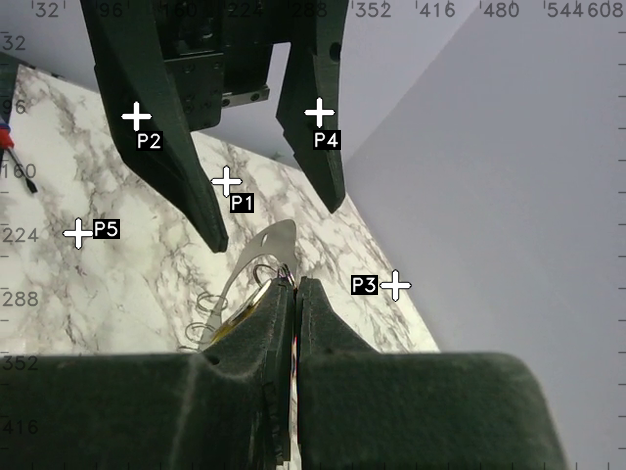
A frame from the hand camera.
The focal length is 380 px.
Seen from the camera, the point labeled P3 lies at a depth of 82.6 cm.
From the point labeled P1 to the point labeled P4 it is 51.2 cm.
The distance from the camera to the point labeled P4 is 19.7 cm.
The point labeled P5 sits 42.2 cm from the camera.
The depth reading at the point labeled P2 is 16.8 cm.
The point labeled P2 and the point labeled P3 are 72.2 cm apart.
